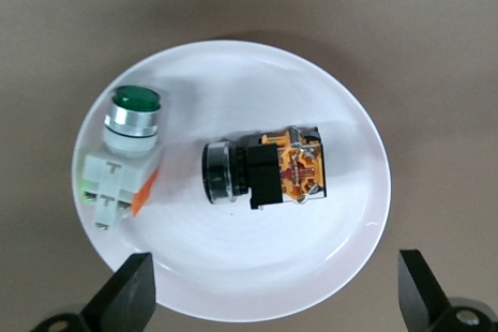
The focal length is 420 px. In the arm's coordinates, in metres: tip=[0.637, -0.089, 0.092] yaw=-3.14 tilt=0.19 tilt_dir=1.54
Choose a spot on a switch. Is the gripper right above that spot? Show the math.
Switch: pixel (267, 168)
Spot straight below the gripper: (283, 177)
Gap right in the picture ≈ -0.009 m
Gap up in the picture ≈ 0.006 m
Picture right, in the arm's axes = (cos(yaw), sin(yaw)) = (cos(-3.14), sin(-3.14)) = (-1.000, -0.002)
Picture up, in the arm's axes = (-sin(yaw), cos(yaw)) = (0.002, -1.000)
Move = gap right · picture right + gap up · picture up = -0.009 · (-1.000, -0.002) + 0.006 · (0.002, -1.000) = (0.009, -0.006) m
Goal = tip + move = (0.637, -0.089) + (0.009, -0.006) = (0.646, -0.095) m
Distance to move = √(0.009² + (-0.006)²) = 0.011 m
Lined up (within 0.02 m)? 0.011 < 0.02, so yes
